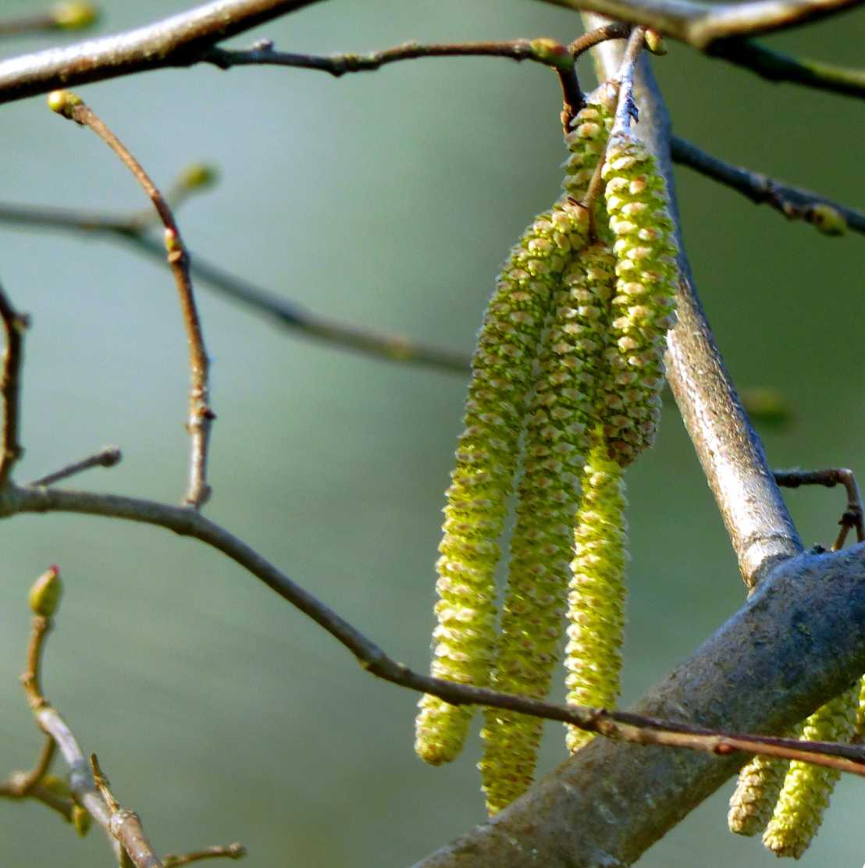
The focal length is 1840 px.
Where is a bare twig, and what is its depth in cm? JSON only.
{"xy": [184, 292], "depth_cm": 20.0}
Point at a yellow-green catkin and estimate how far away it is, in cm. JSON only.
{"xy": [489, 472], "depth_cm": 19.0}
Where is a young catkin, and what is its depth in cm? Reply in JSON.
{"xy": [548, 518], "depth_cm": 18.8}
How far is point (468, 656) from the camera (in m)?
0.19
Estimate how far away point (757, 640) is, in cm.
18.8
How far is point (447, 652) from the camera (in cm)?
18.6
